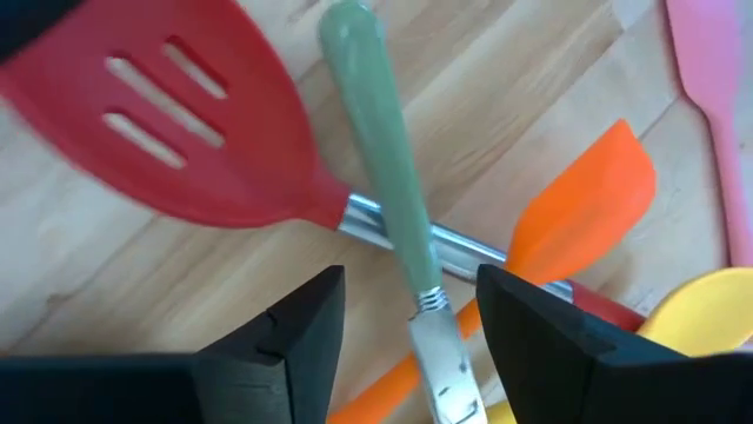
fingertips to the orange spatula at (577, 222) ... right by 6.3 cm, up by 0.5 cm, forward by 3.5 cm
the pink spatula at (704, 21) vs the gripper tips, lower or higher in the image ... higher
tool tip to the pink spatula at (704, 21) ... 19.5 cm
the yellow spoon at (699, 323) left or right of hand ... right
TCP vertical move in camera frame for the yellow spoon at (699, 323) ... down
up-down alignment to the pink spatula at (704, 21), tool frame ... up by 8.1 cm
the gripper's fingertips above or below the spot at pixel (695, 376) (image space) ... above
